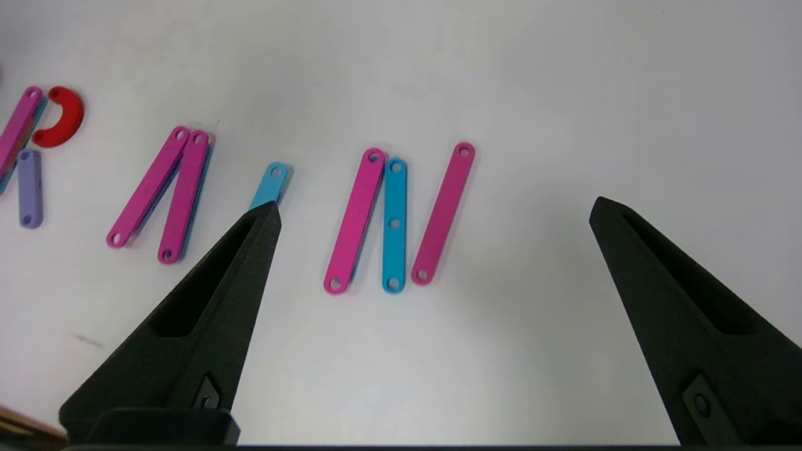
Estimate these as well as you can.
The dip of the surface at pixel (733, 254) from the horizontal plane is 0 degrees.
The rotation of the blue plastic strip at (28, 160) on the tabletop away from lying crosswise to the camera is 73 degrees.
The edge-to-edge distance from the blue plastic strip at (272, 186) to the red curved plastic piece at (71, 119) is 22.5 cm.
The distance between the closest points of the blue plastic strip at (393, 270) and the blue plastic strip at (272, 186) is 8.5 cm.
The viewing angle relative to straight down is 18 degrees.
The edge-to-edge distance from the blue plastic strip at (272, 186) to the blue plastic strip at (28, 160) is 22.3 cm.
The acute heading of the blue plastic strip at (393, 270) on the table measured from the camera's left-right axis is 89 degrees.
